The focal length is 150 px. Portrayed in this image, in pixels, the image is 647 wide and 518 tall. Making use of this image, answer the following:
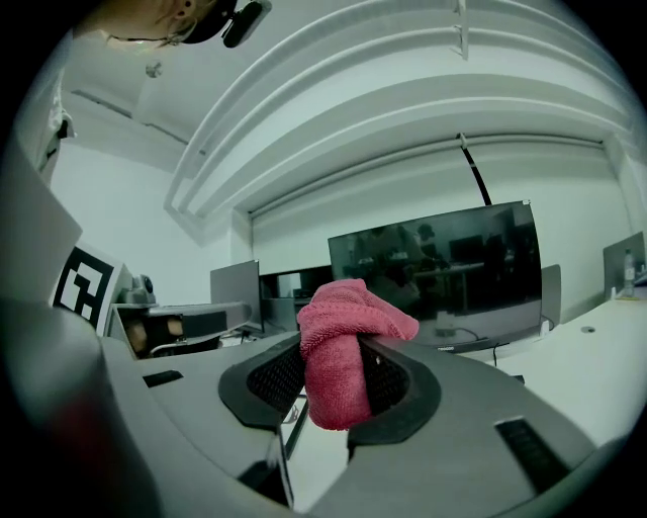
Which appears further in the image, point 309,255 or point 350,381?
point 309,255

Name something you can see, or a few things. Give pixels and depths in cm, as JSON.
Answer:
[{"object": "pink cloth", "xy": [344, 364], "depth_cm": 7.8}]

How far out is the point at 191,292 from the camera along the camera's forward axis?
132.7 centimetres

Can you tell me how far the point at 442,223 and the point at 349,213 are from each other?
0.619 meters

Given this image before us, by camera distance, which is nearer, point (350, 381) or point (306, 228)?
point (350, 381)

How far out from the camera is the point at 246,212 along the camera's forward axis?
4.259 feet

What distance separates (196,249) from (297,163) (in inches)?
62.04

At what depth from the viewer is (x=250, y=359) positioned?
0.198 feet

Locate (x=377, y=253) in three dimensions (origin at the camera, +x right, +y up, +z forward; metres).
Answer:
(0.127, 0.012, 0.402)

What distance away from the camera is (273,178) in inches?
37.27

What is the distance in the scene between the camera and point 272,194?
110.0cm

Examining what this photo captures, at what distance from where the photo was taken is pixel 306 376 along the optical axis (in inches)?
3.31

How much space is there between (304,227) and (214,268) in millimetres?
1018

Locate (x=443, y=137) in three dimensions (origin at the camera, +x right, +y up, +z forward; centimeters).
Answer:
(62.8, 67.3, 59.9)

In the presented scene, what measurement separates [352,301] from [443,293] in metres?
0.351

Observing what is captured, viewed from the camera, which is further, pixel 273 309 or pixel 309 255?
pixel 309 255

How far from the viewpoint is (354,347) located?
8.5 centimetres

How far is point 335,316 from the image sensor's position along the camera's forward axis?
93mm
